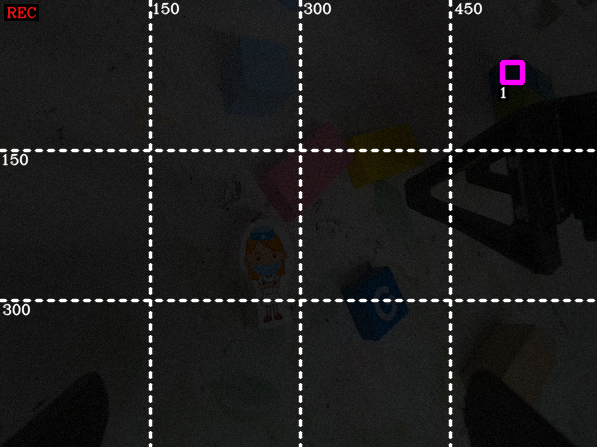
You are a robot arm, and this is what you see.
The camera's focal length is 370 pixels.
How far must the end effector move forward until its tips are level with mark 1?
approximately 0.309 meters
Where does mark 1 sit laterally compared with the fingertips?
0.225 meters to the right
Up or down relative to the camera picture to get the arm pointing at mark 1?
up
